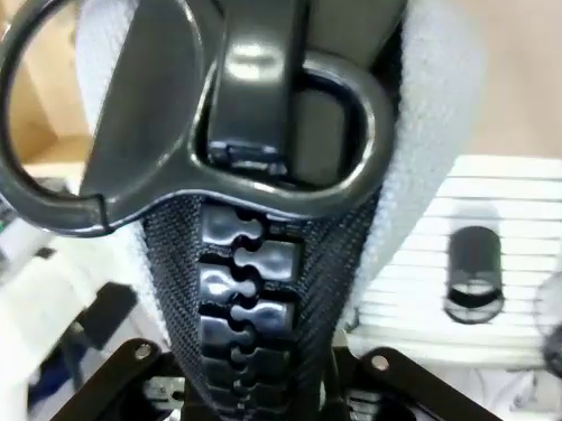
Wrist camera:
the spot at (7, 295) observed depth = 0.452 metres
farther target (the spot at (191, 254), the spot at (178, 403)) = The spot at (178, 403)
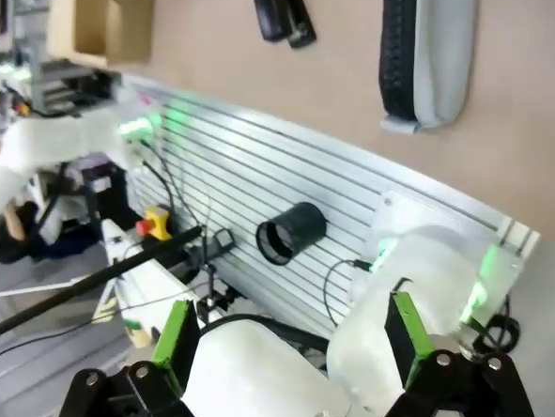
the spot at (12, 319) observed depth = 0.389 metres
farther target (the spot at (48, 248), the spot at (161, 124)) = The spot at (48, 248)
